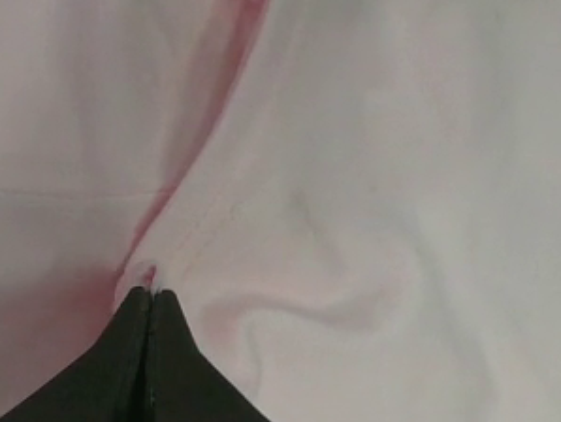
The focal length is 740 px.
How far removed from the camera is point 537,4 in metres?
0.244

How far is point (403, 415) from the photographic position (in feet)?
0.739

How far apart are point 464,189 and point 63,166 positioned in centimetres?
12.8

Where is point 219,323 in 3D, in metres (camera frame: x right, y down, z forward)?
(-0.016, 0.028, 0.185)

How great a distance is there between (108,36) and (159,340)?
3.12 inches

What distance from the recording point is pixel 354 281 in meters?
0.210

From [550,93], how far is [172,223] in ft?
0.471

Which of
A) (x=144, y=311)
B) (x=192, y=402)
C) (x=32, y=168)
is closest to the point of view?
(x=192, y=402)

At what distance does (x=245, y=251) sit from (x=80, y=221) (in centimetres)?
4.4

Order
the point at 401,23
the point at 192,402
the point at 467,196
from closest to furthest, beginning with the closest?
the point at 192,402
the point at 401,23
the point at 467,196

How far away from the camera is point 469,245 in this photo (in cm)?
23.7

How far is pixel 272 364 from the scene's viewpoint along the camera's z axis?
0.196 meters

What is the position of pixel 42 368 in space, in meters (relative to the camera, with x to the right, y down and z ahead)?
(-0.054, 0.036, 0.162)

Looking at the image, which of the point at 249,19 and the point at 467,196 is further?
the point at 467,196

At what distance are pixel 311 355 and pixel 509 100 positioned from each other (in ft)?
0.344

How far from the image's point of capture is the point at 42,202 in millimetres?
158

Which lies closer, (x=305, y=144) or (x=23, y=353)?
(x=23, y=353)

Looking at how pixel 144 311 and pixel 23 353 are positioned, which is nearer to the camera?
pixel 144 311

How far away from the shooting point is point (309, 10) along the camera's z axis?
0.625 feet

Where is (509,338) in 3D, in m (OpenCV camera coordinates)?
(0.073, 0.041, 0.249)

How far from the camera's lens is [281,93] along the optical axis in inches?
7.42

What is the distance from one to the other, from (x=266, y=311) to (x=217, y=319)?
0.015 metres

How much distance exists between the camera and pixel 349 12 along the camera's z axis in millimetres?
201
